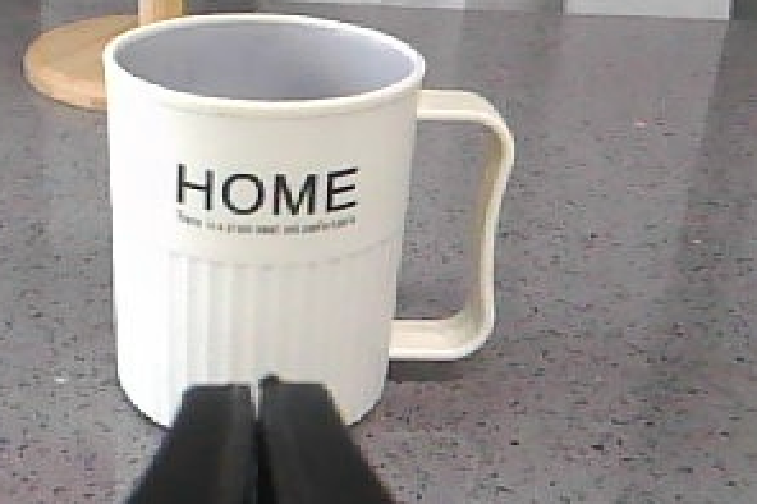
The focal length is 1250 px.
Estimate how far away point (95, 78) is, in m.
0.569
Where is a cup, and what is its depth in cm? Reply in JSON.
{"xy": [262, 129], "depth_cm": 28.6}
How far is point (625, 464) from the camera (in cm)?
32.6
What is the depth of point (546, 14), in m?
0.734
